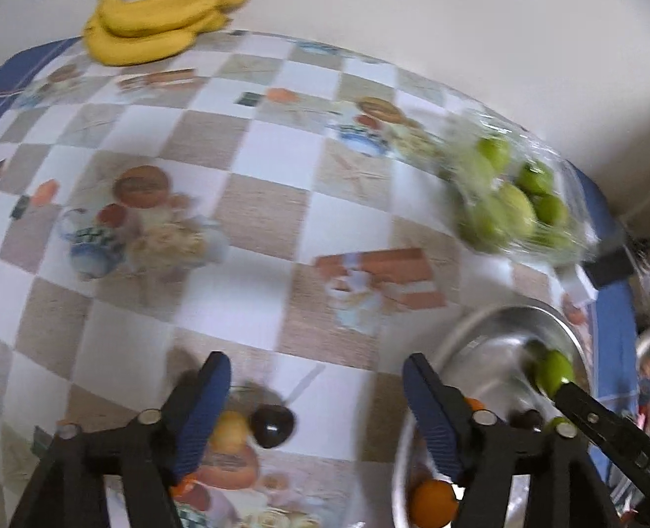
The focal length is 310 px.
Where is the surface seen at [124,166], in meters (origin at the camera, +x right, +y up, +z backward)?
(-0.166, 0.084, -0.205)

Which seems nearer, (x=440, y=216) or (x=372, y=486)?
(x=372, y=486)

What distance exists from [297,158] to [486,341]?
214 mm

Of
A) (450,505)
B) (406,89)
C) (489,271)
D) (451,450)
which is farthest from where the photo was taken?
(406,89)

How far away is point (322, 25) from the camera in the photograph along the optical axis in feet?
1.018

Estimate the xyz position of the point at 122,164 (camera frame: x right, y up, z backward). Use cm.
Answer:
(-16.9, 8.6, -20.5)

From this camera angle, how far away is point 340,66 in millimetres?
311

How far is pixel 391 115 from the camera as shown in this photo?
293 millimetres

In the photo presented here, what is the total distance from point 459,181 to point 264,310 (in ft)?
0.621

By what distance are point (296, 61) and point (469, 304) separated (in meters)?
0.317

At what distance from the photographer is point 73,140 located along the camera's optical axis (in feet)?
0.661

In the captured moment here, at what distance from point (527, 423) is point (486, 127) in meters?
0.271

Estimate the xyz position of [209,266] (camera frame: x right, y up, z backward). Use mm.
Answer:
(-77, -1, -193)

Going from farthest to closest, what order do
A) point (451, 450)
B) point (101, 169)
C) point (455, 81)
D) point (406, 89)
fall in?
point (455, 81) → point (406, 89) → point (101, 169) → point (451, 450)

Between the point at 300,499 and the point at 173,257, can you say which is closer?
the point at 300,499

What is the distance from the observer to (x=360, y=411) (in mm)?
180

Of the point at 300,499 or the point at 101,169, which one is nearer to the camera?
the point at 300,499

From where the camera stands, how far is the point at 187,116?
0.236 m

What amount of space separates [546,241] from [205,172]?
310 mm

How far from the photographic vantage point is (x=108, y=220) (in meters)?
0.186

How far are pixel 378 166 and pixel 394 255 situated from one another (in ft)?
0.280

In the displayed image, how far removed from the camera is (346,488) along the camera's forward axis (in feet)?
0.517

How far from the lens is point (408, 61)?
339 millimetres
